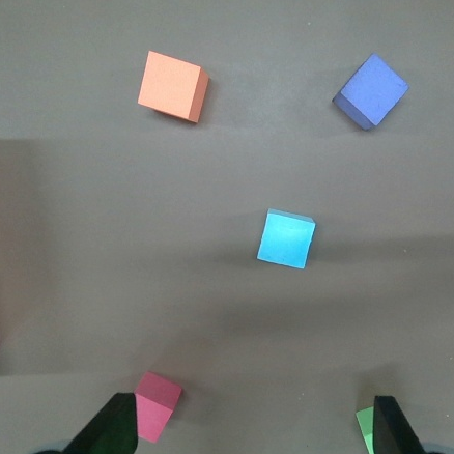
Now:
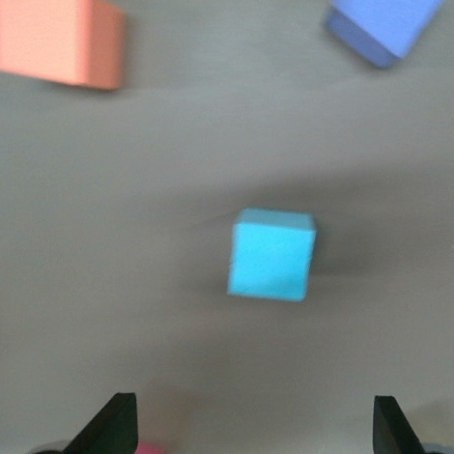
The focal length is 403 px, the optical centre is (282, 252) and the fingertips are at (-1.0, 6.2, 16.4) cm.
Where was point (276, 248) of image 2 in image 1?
[290, 231]
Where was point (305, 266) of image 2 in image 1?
[307, 247]
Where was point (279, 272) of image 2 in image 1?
[290, 248]
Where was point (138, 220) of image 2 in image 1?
[198, 207]
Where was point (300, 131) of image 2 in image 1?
[311, 162]
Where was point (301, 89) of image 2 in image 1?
[314, 137]
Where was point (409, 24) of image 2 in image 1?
[382, 107]
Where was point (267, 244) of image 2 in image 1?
[285, 228]
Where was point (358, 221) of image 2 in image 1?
[343, 225]
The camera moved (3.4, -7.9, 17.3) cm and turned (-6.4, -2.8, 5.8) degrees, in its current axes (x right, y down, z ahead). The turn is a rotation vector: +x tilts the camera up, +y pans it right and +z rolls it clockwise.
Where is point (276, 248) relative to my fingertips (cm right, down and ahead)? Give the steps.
Same point in image 1: (290, 231)
Lens distortion: small
With the camera's turn undone = (290, 231) rotated by (6.4, 2.8, -5.8) degrees = (305, 184)
Parallax in y = 184 - 248 = -64 px
Pixels from centre = 184 - 252 = -68 px
Depth = (focal length * move down - pixels from centre * move ahead) / parallax = (403 * (-7.9) - (-68) * 17.3) / (-64) = (-3183.7 - (-1176.4)) / (-64) = -2007.3 / (-64) = 31.4 cm
Right of the camera = (x - centre x) * depth / focal length = (276 - 282) * 31.4 / 403 = -0.5 cm
Down from the camera = (y - centre y) * depth / focal length = (248 - 252) * 31.4 / 403 = -0.3 cm
From the fingertips = (right, down, depth) - fingertips = (-0.5, -0.3, 31.4) - (-1.0, 6.2, 16.4) = (0.5, -6.5, 15.0) cm
Between the fingers? no
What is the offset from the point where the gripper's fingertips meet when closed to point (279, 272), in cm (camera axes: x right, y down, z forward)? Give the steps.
Same point in image 1: (290, 248)
Lens distortion: small
With the camera's turn undone = (290, 248) rotated by (6.4, 2.8, -5.8) degrees = (307, 201)
Parallax in y = 201 - 272 = -71 px
Pixels from centre = 201 - 252 = -51 px
Depth = (focal length * move down - pixels from centre * move ahead) / parallax = (403 * (-7.9) - (-51) * 17.3) / (-71) = (-3183.7 - (-882.3)) / (-71) = -2301.4 / (-71) = 32.4 cm
Right of the camera = (x - centre x) * depth / focal length = (279 - 282) * 32.4 / 403 = -0.2 cm
Down from the camera = (y - centre y) * depth / focal length = (272 - 252) * 32.4 / 403 = 1.6 cm
From the fingertips = (right, down, depth) - fingertips = (-0.2, 1.6, 32.4) - (-1.0, 6.2, 16.4) = (0.8, -4.6, 16.0) cm
Between the fingers? no
